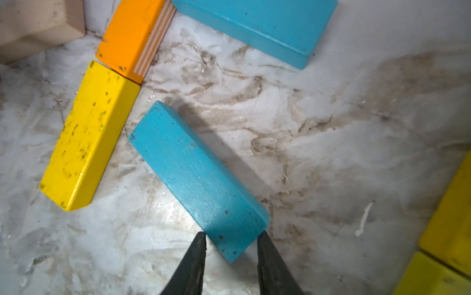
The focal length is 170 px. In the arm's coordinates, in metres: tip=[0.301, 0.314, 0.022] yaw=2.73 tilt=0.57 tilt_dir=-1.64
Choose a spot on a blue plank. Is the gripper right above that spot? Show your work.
Blue plank: pixel (233, 218)
Where the gripper would land: (233, 240)
Offset right in the picture ≈ 0.002 m
Offset up in the picture ≈ 0.015 m
Picture right, in the arm's axes = (cos(yaw), sin(yaw)) = (cos(2.73), sin(2.73)) = (-0.916, 0.400)
Picture up, in the arm's axes = (-sin(yaw), cos(yaw)) = (-0.400, -0.916)
Move = offset right · picture right + offset up · picture up = 0.002 · (-0.916, 0.400) + 0.015 · (-0.400, -0.916) = (-0.008, -0.013) m
Goal = tip + move = (0.301, 0.314) + (-0.008, -0.013) = (0.293, 0.301) m
Length of the move = √((-0.008)² + (-0.013)²) = 0.015 m
Lined up (within 0.02 m)? 0.015 < 0.02, so yes
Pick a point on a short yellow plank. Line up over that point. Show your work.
Short yellow plank: pixel (107, 94)
Where the gripper would land: (233, 240)
Offset right in the picture ≈ -0.078 m
Offset up in the picture ≈ 0.081 m
Picture right, in the arm's axes = (cos(yaw), sin(yaw)) = (cos(2.73), sin(2.73)) = (-0.916, 0.400)
Picture up, in the arm's axes = (-sin(yaw), cos(yaw)) = (-0.400, -0.916)
Move = offset right · picture right + offset up · picture up = -0.078 · (-0.916, 0.400) + 0.081 · (-0.400, -0.916) = (0.039, -0.105) m
Goal = tip + move = (0.301, 0.314) + (0.039, -0.105) = (0.340, 0.209) m
Length of the move = √(0.039² + (-0.105)²) = 0.112 m
Lined up to begin with (within 0.02 m)? 0.112 ≥ 0.02, so no
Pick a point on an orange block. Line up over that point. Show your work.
Orange block: pixel (133, 37)
Where the gripper would land: (233, 240)
Offset right in the picture ≈ -0.060 m
Offset up in the picture ≈ 0.111 m
Picture right, in the arm's axes = (cos(yaw), sin(yaw)) = (cos(2.73), sin(2.73)) = (-0.916, 0.400)
Picture up, in the arm's axes = (-sin(yaw), cos(yaw)) = (-0.400, -0.916)
Move = offset right · picture right + offset up · picture up = -0.060 · (-0.916, 0.400) + 0.111 · (-0.400, -0.916) = (0.011, -0.126) m
Goal = tip + move = (0.301, 0.314) + (0.011, -0.126) = (0.312, 0.188) m
Length of the move = √(0.011² + (-0.126)²) = 0.126 m
Lined up to begin with (within 0.02 m)? 0.126 ≥ 0.02, so no
